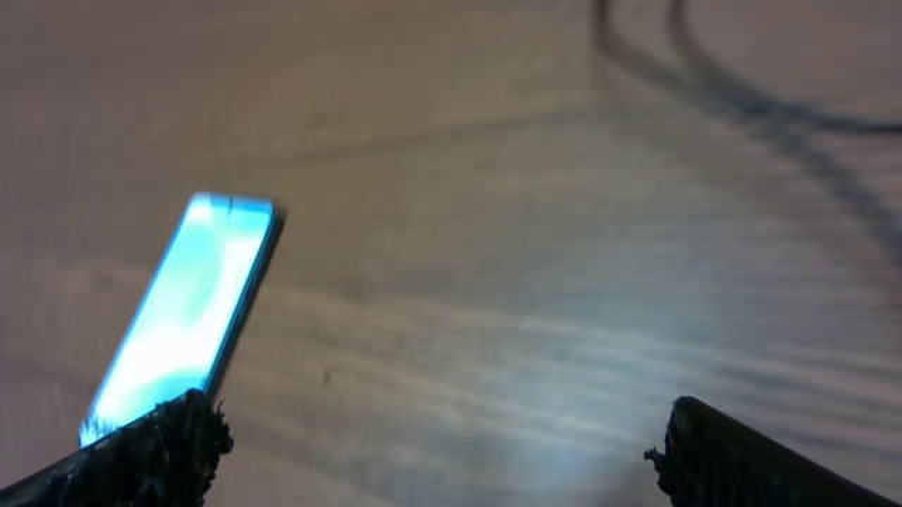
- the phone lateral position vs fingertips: 0.152 m left
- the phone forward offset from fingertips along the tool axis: 0.136 m
